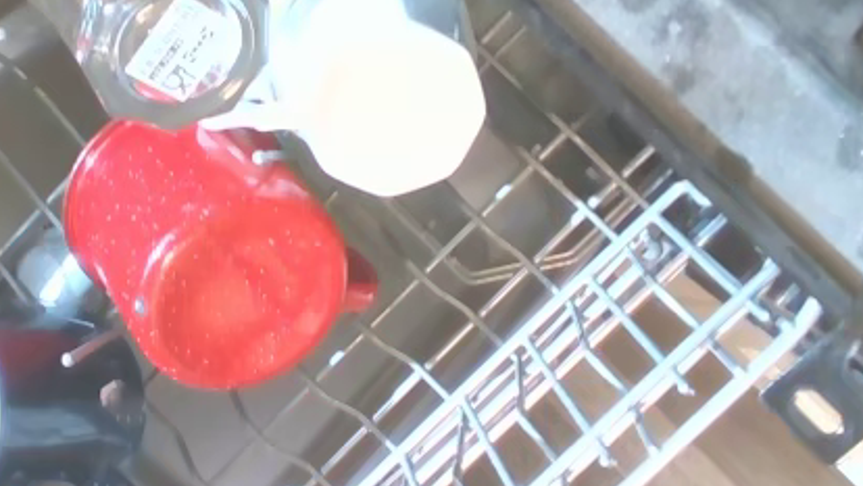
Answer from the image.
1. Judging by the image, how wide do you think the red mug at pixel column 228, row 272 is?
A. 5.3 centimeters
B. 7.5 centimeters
B.
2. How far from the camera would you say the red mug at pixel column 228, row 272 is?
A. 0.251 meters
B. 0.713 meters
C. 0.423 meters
C.
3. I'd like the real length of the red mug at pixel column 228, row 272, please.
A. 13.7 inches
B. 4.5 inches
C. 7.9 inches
B.
